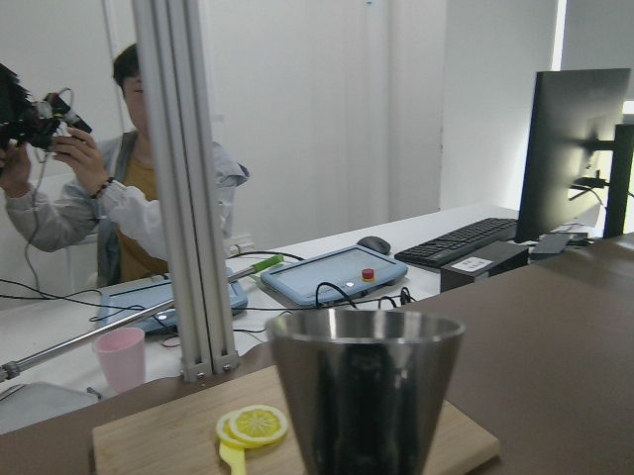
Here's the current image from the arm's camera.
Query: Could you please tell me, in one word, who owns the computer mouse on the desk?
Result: Unknown
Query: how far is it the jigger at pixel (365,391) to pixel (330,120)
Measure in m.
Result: ~2.73 m
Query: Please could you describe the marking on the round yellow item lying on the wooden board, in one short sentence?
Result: It has a lemon-slice pattern with segments radiating from its centre.
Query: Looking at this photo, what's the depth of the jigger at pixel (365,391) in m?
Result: ~0.17 m
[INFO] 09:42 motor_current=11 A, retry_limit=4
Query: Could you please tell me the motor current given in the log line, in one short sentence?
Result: The motor current is 11 A.
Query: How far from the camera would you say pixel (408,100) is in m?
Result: ~2.44 m
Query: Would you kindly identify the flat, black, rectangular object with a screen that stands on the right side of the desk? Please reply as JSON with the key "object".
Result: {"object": "computer monitor"}
